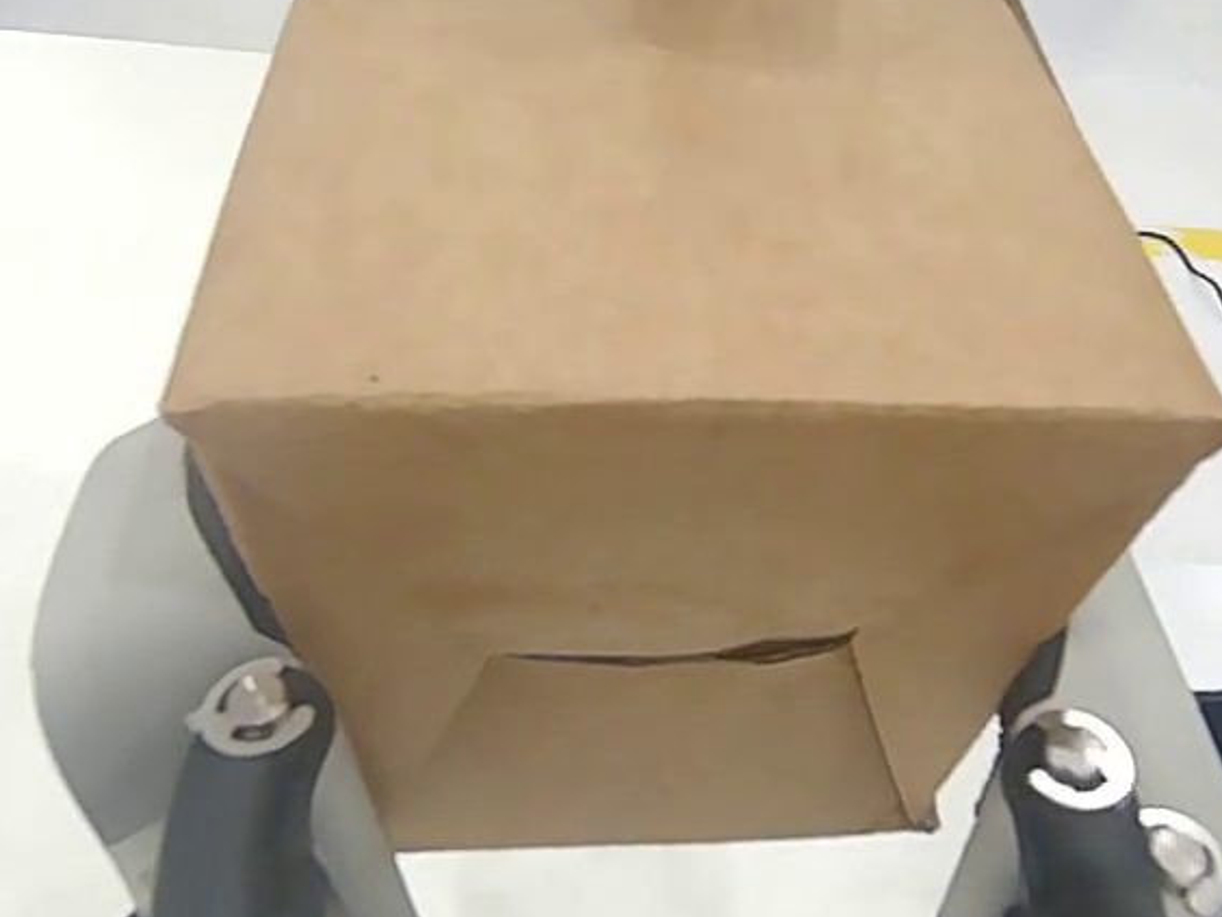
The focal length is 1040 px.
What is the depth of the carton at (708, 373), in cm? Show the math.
Actual size ≈ 7.5 cm
Edge pixels: (167, 387), (1198, 361)
Apparent size = sqrt((1198 - 167)^2 + (387 - 361)^2) = 1031 px
Depth = focal length * actual size / apparent size = 1040 * 7.5 / 1031 = 7.6 cm
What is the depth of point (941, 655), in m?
0.102
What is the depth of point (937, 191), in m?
0.087
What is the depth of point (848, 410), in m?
0.072
